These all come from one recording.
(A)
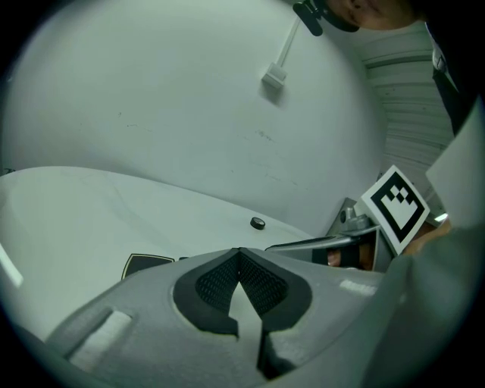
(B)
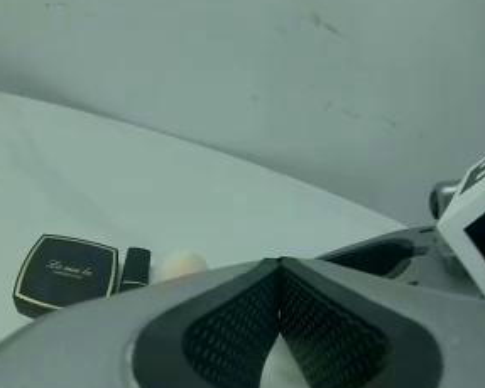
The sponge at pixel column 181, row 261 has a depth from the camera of 179 millimetres.
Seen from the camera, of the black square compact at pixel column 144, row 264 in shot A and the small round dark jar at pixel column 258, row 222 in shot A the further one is the small round dark jar.
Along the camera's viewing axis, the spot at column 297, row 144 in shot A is 519 millimetres out.
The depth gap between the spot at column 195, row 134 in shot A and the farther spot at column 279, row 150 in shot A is 114 millimetres.
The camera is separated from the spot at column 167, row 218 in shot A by 243 millimetres.
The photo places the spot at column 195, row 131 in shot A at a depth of 381 millimetres.
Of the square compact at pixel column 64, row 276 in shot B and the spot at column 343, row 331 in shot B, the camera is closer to the spot at column 343, row 331 in shot B.
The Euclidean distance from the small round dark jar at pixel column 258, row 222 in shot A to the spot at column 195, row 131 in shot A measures 401 millimetres.
